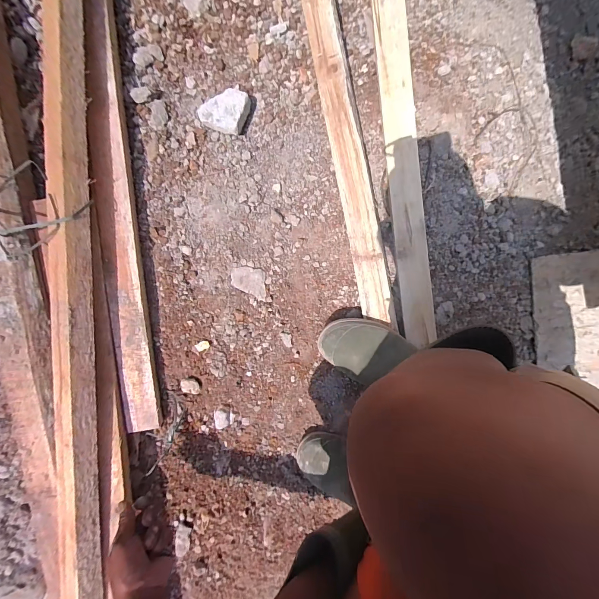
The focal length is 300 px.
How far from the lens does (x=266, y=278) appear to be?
0.59m

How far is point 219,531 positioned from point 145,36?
95.8 cm

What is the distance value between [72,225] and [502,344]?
588 millimetres

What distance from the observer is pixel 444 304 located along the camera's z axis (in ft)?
1.98

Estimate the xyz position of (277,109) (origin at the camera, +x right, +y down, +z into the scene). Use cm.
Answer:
(-4.1, -36.0, 57.8)

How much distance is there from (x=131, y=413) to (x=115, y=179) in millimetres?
422

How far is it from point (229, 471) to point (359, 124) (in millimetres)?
718

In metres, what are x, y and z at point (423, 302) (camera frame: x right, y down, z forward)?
(0.228, 0.006, 0.561)

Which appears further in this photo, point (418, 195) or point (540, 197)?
point (540, 197)

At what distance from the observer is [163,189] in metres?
0.58

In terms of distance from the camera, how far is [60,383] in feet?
1.60

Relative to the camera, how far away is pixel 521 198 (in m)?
0.61

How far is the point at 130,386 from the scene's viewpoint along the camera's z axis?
0.56 meters

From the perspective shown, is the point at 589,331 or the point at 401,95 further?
the point at 589,331

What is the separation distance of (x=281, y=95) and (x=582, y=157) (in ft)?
2.02

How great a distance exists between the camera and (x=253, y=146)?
0.58 metres

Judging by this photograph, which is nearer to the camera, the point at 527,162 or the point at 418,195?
the point at 418,195

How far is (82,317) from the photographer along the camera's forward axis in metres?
0.49

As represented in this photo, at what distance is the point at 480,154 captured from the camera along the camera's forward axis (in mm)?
606

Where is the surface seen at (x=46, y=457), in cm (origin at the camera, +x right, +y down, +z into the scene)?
(-46.9, 29.4, 56.5)

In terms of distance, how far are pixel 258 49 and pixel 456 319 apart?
65.1 cm
